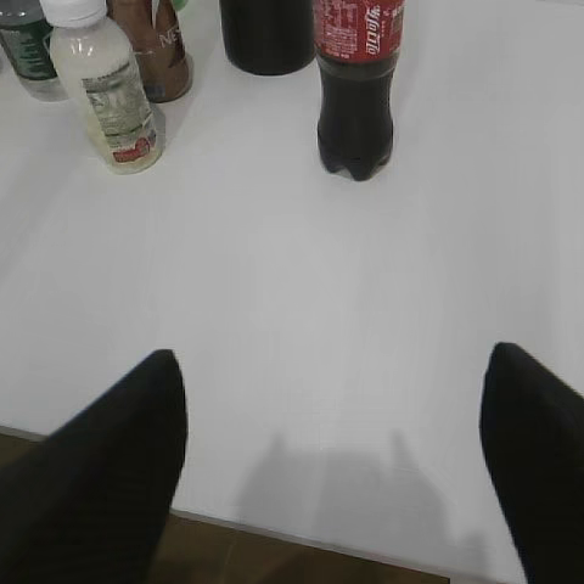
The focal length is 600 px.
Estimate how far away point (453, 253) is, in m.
0.425
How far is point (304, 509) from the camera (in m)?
0.325
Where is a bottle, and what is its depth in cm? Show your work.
Location: (93, 55)
Endpoints: (68, 94), (137, 66)
Apparent span = sqrt((137 - 68)^2 + (94 - 66)^2) = 74 px
Actual span: about 5.1 cm
Depth = focal length * actual span / apparent span = 600 * 5.1 / 74 = 41.4 cm
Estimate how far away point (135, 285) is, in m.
0.412
